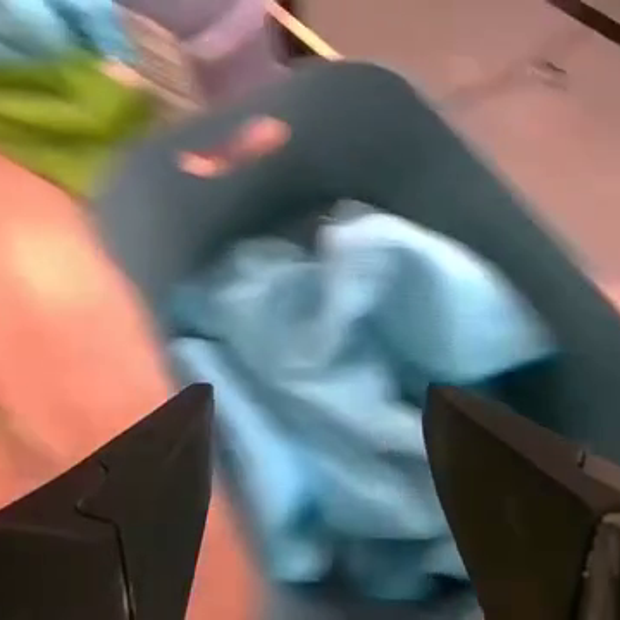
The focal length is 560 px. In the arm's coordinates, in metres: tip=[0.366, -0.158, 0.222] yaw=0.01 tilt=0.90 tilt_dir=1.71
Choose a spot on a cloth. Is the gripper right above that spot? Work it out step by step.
Cloth: pixel (322, 334)
Where the gripper would land: (353, 523)
Gap right in the picture: about -0.008 m
Gap up in the picture: about 0.075 m
Picture right, in the arm's axes = (cos(yaw), sin(yaw)) = (cos(0.01), sin(0.01)) = (1.000, 0.010)
Picture up, in the arm's axes = (-sin(yaw), cos(yaw)) = (-0.010, 1.000)
Move = gap right * picture right + gap up * picture up = -0.008 * (1.000, 0.010) + 0.075 * (-0.010, 1.000) = (-0.009, 0.075) m
Target = tip + move = (0.366, -0.158) + (-0.009, 0.075) = (0.357, -0.083) m
Distance to move = sqrt((-0.009)^2 + 0.075^2) = 0.076 m
Lined up (within 0.02 m)? 0.076 >= 0.02, so no
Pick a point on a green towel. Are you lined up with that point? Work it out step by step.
Green towel: pixel (50, 111)
Where the gripper would land: (353, 523)
Gap right in the picture: about -0.223 m
Gap up in the picture: about 0.326 m
Picture right, in the arm's axes = (cos(yaw), sin(yaw)) = (cos(0.01), sin(0.01)) = (1.000, 0.010)
Picture up, in the arm's axes = (-sin(yaw), cos(yaw)) = (-0.010, 1.000)
Move = gap right * picture right + gap up * picture up = -0.223 * (1.000, 0.010) + 0.326 * (-0.010, 1.000) = (-0.226, 0.324) m
Target = tip + move = (0.366, -0.158) + (-0.226, 0.324) = (0.140, 0.166) m
Distance to move = sqrt((-0.226)^2 + 0.324^2) = 0.395 m
Lined up (within 0.02 m)? 0.395 >= 0.02, so no
